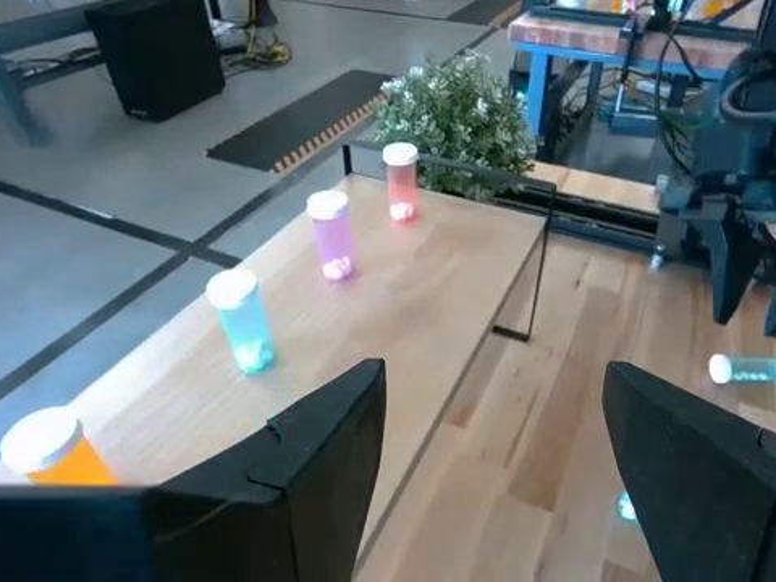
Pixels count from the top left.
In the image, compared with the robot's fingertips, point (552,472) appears lower.
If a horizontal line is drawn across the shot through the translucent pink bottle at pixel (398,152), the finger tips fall below it.
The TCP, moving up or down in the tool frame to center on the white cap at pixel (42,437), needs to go 2.8 in down.
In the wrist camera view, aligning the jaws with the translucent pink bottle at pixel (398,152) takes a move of 2.3 in to the left and 0.8 in up.
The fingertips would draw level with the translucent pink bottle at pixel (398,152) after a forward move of 13.1 in.
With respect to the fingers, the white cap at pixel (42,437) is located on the left.
